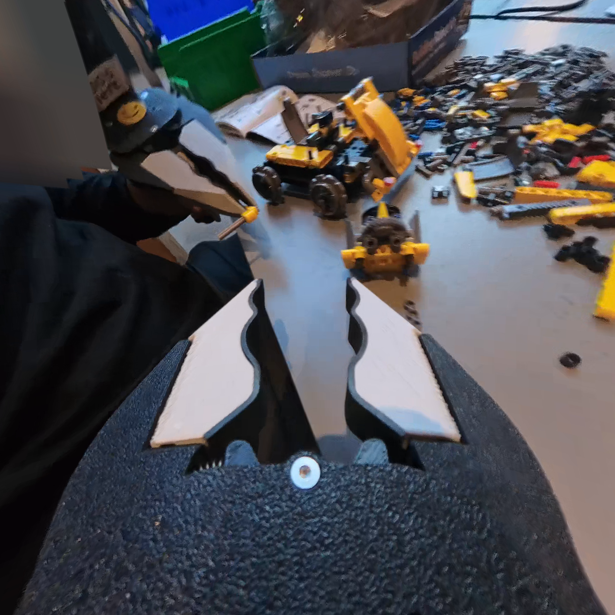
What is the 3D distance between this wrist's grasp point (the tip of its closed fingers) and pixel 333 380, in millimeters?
63

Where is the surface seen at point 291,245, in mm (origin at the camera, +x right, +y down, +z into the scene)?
(-15, -59, 246)

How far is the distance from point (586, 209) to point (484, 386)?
155 mm

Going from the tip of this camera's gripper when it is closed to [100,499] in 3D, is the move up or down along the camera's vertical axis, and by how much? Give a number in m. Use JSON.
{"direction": "down", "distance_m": 0.052}

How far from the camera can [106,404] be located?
153 millimetres

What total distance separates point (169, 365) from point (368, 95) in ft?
0.85

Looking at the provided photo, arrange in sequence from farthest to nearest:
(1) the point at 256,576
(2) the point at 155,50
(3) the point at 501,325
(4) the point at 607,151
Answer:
(2) the point at 155,50 → (4) the point at 607,151 → (3) the point at 501,325 → (1) the point at 256,576

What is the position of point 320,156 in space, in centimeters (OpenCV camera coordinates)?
(1.2, -14.6, 25.0)

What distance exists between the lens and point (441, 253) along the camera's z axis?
7.83 inches

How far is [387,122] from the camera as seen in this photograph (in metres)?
0.22

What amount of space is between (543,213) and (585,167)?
0.07 meters

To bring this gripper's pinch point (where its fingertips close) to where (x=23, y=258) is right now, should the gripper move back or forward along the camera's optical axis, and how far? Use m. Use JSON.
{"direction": "forward", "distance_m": 0.019}

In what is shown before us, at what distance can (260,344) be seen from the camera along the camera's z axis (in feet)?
0.67

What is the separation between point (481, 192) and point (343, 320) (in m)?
0.17

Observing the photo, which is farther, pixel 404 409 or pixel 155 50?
pixel 155 50

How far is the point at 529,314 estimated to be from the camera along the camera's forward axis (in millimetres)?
158

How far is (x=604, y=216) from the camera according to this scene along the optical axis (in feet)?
0.59

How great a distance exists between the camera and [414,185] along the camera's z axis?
0.25m

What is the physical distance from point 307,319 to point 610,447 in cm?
16.5

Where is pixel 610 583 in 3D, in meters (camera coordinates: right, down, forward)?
(0.111, 0.102, 0.095)

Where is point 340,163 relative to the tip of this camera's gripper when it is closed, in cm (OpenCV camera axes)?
(3.2, -12.6, 9.8)

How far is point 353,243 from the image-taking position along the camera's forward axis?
0.19 meters

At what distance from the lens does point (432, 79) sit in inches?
14.74

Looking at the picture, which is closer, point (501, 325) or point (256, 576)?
point (256, 576)

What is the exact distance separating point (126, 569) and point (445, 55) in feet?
2.12

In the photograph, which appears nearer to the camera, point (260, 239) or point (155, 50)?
point (260, 239)

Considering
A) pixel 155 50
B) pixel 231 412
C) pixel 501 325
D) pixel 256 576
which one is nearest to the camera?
pixel 256 576
